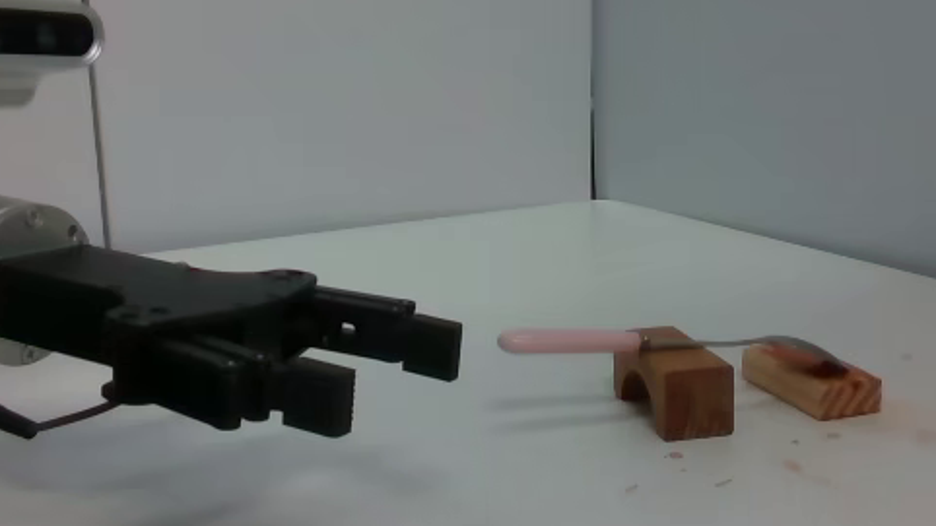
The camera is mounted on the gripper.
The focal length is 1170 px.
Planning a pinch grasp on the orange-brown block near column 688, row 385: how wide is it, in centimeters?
About 3.4 centimetres.
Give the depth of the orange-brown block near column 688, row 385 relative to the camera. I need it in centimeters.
Its depth is about 46.2 centimetres.
